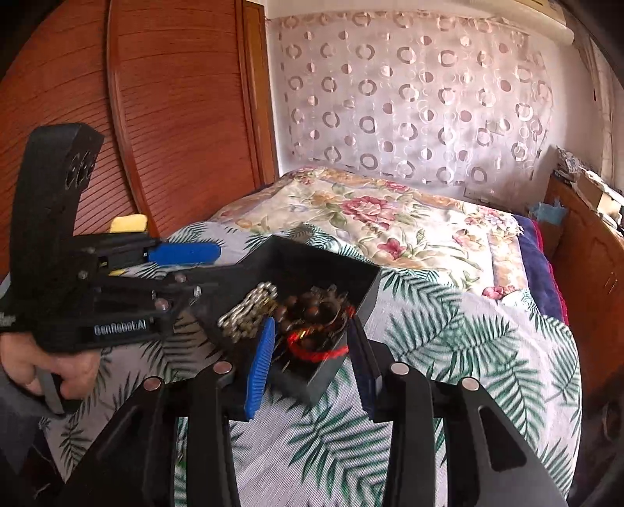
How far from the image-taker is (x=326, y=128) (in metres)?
1.851

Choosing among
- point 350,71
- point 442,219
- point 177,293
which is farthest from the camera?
point 350,71

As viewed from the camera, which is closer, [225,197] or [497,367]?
[497,367]

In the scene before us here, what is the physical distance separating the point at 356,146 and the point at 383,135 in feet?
0.840

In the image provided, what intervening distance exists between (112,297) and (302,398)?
14.1 cm

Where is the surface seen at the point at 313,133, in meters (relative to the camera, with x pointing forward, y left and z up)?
(1.920, -0.026, 1.154)

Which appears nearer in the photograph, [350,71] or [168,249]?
[168,249]

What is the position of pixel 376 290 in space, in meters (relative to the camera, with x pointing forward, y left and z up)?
(0.218, -0.062, -0.026)

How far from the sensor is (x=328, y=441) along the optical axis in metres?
0.146

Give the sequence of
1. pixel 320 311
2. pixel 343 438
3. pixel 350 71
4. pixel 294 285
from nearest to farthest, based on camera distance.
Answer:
pixel 343 438
pixel 320 311
pixel 294 285
pixel 350 71

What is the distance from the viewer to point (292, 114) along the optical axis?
6.173 feet

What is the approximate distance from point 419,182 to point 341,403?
77.67 inches

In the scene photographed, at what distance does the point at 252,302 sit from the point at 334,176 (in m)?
1.193

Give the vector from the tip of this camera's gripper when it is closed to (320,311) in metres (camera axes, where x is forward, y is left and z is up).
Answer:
(0.077, -0.008, -0.005)

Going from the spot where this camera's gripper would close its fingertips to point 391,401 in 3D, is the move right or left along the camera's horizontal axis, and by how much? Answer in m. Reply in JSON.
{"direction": "right", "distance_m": 0.025}

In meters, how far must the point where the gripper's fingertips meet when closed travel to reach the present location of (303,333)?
0.048

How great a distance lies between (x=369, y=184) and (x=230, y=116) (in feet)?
2.696

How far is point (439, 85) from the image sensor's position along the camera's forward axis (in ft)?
3.933

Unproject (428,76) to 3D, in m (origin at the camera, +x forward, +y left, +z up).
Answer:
(1.195, -0.856, 1.366)

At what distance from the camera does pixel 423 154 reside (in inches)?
63.17

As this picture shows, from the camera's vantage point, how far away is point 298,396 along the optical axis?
16.0 cm

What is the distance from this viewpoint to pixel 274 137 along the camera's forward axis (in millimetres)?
2081

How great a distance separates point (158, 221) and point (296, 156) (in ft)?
5.361

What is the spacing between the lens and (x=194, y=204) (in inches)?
38.33

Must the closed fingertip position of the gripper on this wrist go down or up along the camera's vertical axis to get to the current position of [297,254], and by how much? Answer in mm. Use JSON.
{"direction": "up", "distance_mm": 46}

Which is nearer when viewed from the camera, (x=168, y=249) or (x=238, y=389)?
(x=238, y=389)

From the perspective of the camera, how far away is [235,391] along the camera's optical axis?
0.065 m
